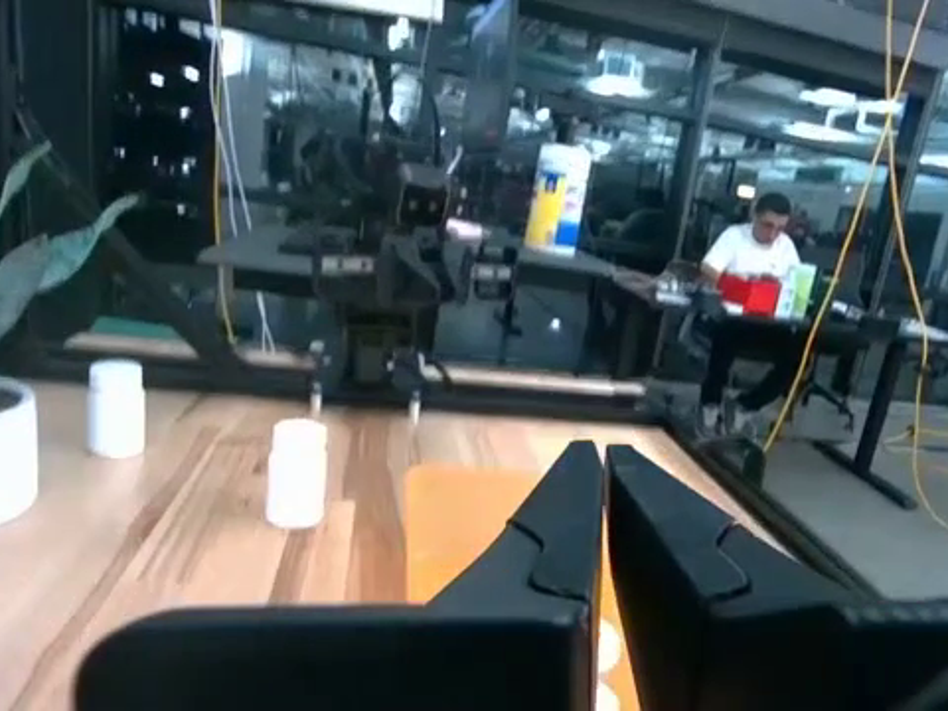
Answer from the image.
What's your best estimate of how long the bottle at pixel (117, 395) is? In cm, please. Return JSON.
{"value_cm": 8.0}

